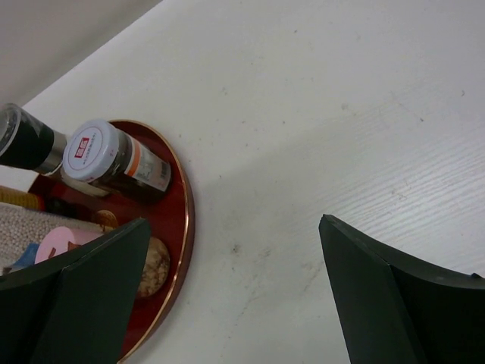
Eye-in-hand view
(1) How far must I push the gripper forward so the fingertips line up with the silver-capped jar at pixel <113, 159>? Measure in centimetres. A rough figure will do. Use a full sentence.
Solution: The forward distance from the fingertips along the tool axis to the silver-capped jar at pixel <113, 159> is 11 centimeters.
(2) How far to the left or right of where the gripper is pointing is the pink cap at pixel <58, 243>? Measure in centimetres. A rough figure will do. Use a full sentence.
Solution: The lateral shift required before the jaws line up with the pink cap at pixel <58, 243> is 14 centimeters left.
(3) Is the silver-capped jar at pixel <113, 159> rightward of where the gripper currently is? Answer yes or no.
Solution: No
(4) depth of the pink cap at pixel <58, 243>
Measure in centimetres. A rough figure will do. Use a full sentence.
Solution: The camera depth at the pink cap at pixel <58, 243> is 23 centimeters.
